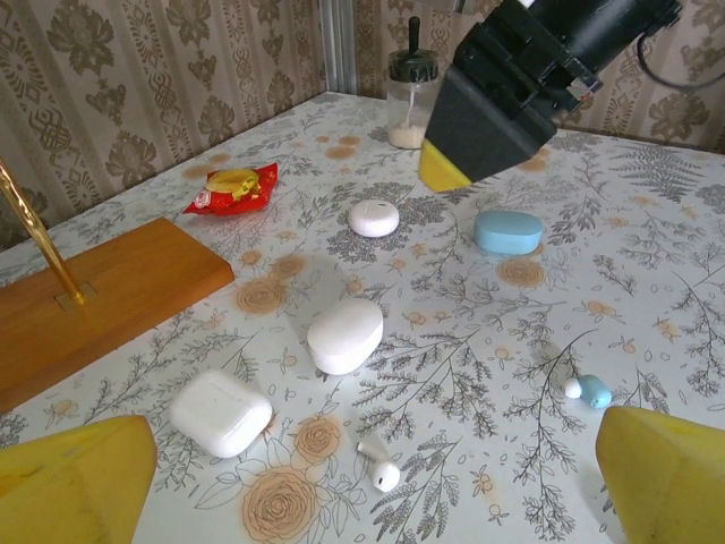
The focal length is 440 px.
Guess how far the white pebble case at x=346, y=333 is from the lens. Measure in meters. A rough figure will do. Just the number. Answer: 0.29
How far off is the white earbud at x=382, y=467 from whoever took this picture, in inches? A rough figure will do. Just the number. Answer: 9
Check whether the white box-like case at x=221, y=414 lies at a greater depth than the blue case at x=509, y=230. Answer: no
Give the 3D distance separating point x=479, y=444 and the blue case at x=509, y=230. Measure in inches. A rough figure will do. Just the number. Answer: 8
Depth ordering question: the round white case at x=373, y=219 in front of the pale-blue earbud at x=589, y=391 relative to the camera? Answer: no
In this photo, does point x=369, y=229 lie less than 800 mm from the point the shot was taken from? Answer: yes
